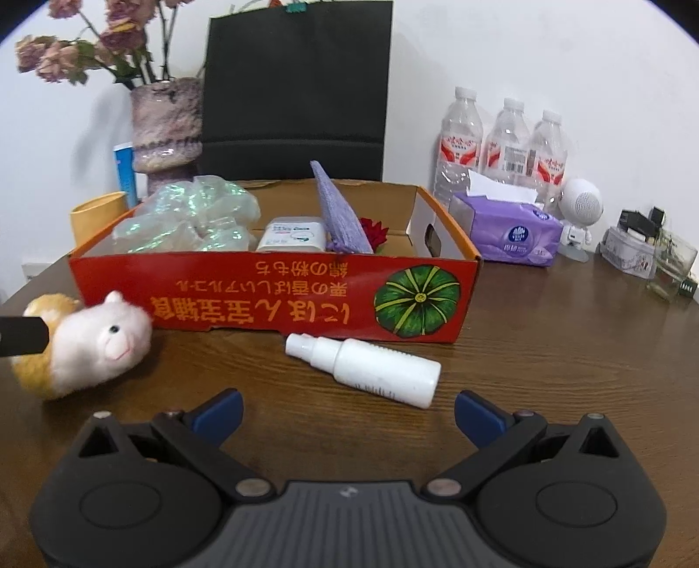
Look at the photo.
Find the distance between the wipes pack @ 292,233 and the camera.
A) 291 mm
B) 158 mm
A
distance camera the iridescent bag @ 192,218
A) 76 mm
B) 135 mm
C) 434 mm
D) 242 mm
D
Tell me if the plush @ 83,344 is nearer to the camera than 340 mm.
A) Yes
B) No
A
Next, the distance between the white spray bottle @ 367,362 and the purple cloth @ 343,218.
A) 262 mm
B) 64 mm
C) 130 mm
C
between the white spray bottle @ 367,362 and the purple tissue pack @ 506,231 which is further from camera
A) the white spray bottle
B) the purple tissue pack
B
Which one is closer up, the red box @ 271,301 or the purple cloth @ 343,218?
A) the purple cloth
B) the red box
B
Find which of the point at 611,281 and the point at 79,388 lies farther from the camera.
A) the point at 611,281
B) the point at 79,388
A
